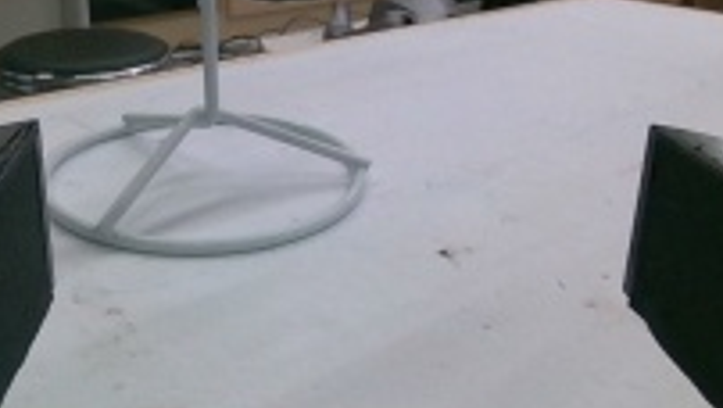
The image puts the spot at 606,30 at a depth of 23.9 in.
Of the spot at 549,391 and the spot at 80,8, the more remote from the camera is the spot at 80,8.
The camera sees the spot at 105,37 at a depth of 54.9 in.
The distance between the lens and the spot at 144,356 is 8.5 in.
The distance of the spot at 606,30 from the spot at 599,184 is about 11.9 in.
